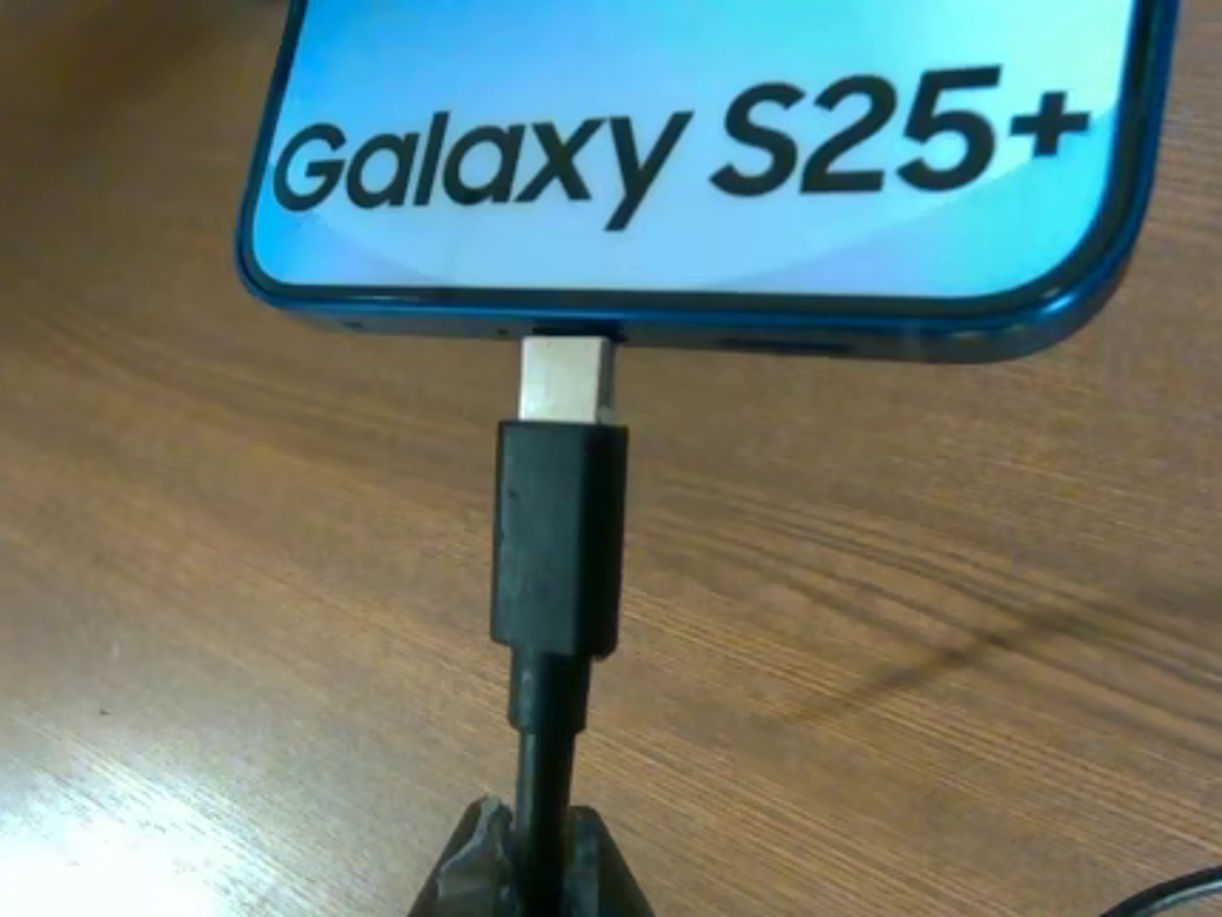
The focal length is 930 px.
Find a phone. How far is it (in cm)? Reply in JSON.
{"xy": [779, 175], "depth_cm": 6.7}
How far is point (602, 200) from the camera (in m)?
0.07
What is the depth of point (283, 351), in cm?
47.2
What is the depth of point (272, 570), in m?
0.42
